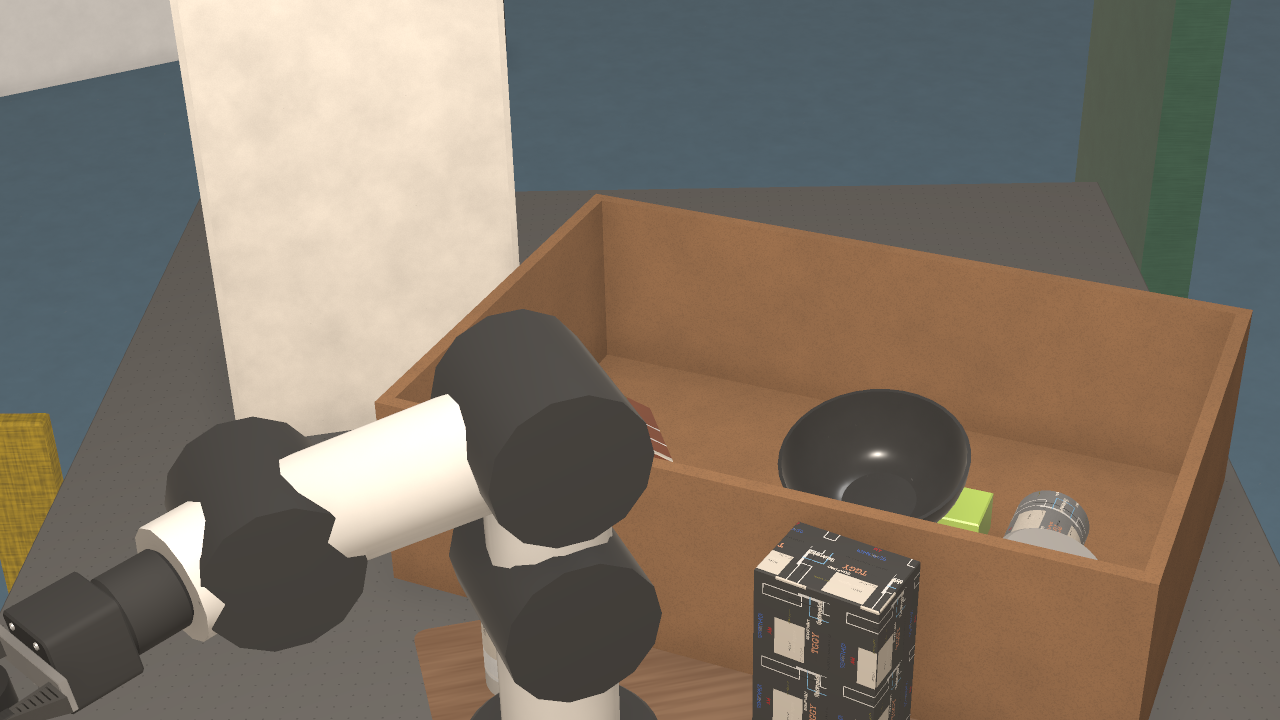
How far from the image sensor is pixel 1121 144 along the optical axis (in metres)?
2.585

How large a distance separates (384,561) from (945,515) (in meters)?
0.464

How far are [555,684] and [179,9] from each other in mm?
651

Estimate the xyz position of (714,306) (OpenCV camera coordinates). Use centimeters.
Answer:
(7.0, -5.0, 174.7)

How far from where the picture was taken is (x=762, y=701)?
4.338 ft

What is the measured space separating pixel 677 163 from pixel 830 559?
2.868 metres

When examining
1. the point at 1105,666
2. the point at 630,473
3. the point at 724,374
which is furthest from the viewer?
the point at 724,374

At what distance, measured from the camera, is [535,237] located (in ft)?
6.744

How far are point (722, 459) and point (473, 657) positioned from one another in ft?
1.092

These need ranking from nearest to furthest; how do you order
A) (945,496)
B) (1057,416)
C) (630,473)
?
(630,473)
(945,496)
(1057,416)

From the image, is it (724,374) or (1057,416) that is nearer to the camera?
(1057,416)

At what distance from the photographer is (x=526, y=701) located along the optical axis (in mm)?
1248

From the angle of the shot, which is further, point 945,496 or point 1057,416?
point 1057,416

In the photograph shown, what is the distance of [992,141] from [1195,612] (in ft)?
9.150

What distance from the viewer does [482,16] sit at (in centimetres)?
155.6

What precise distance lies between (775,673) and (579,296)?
1.766 ft

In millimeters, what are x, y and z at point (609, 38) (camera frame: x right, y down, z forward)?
(-78, -819, 4747)

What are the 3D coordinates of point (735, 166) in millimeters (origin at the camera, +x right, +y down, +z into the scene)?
(208, -422, 4066)

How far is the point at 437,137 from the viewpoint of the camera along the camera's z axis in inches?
63.01

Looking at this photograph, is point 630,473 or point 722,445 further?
point 722,445

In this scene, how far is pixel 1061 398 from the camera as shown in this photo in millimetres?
1639

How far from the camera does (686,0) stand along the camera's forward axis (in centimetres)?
497.6

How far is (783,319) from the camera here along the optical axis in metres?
1.721
